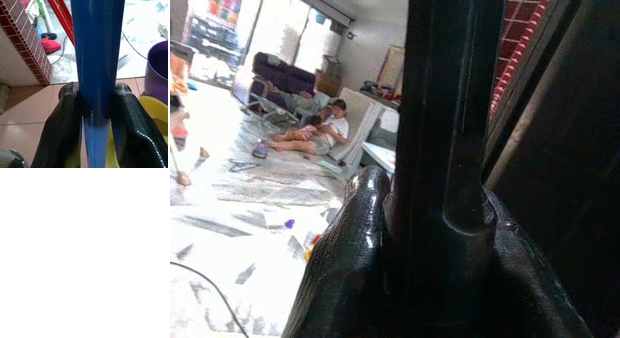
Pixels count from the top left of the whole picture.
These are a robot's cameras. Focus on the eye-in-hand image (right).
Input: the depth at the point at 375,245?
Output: approximately 6.1 centimetres
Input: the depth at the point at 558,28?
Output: approximately 86.8 centimetres
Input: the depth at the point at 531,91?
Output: approximately 90.6 centimetres
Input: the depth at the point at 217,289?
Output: approximately 120.0 centimetres
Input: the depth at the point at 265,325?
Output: approximately 113.8 centimetres
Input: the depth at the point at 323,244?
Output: approximately 6.2 centimetres
